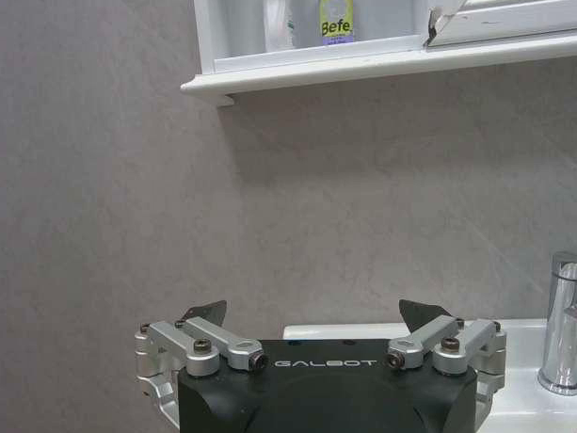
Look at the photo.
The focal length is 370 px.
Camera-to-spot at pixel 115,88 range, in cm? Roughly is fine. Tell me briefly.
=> Looks like 60 cm.
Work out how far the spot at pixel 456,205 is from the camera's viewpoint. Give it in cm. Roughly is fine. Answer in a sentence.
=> The camera is 55 cm from the spot at pixel 456,205.
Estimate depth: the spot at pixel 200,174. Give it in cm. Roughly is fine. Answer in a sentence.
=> It's about 60 cm away.
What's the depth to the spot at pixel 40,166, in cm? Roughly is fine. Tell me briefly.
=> Close to 64 cm.
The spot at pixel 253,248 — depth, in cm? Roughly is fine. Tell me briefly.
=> 61 cm, roughly.
